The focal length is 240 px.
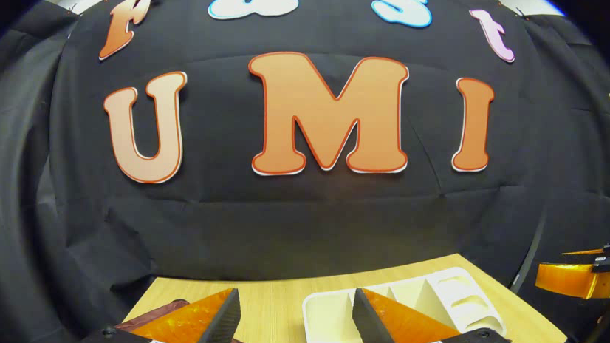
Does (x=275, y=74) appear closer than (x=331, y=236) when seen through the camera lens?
Yes

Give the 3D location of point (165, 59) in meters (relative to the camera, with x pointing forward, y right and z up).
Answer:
(0.463, -0.342, 0.338)

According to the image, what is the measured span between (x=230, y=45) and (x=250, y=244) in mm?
573

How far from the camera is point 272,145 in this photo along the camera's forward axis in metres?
0.515

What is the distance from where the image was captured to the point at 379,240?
0.631 m

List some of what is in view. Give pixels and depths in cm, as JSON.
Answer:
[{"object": "shelf", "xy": [330, 341], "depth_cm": 36.9}, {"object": "black cloth wall", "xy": [293, 222], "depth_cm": 57.4}, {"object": "table", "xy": [270, 300], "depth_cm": 55.0}]

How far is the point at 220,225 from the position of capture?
1.798 ft

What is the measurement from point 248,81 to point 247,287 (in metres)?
0.631

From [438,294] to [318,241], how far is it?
347 mm

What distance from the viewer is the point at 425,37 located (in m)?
0.484

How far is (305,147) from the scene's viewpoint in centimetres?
52.3

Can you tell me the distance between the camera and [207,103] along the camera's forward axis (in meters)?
0.493

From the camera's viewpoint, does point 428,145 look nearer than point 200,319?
No

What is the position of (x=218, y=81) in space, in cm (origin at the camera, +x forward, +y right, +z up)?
(48.4, -19.2, 24.0)

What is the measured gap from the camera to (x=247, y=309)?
506 mm

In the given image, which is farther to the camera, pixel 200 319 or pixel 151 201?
pixel 151 201

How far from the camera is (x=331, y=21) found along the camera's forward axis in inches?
18.09

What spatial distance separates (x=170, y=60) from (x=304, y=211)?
1.829 feet
